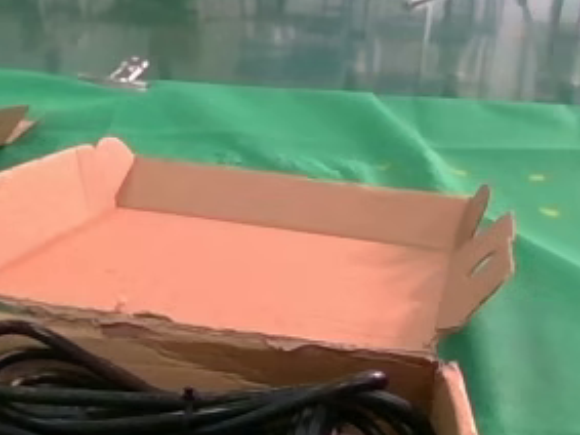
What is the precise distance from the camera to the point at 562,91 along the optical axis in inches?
106.42

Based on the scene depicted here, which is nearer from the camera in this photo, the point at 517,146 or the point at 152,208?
the point at 152,208

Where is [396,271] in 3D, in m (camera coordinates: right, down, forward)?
(0.061, 0.032, 0.460)

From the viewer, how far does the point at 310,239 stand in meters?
0.50

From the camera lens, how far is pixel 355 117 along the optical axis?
2.219 feet

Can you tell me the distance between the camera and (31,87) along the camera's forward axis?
0.74 metres

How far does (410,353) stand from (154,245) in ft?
0.67

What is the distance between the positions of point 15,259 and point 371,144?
301 mm

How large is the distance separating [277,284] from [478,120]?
31.7cm

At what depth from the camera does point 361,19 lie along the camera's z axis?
335.3 centimetres

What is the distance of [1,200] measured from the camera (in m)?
0.42

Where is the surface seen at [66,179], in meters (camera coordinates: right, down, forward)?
(-0.135, -0.022, 0.484)

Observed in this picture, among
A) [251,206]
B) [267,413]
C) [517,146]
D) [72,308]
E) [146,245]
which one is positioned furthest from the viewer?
[517,146]

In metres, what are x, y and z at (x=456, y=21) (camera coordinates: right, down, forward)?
(0.673, -0.791, 3.329)

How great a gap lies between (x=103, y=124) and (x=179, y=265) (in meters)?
0.25

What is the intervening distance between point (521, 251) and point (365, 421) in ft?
0.70

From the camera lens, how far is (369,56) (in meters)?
2.97

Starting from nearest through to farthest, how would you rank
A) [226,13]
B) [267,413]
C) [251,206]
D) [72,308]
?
[267,413], [72,308], [251,206], [226,13]

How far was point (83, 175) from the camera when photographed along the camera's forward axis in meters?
0.50

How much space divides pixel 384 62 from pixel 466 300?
263.6 cm

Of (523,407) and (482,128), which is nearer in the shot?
(523,407)

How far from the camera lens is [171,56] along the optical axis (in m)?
2.98

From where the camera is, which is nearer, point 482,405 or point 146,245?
point 482,405
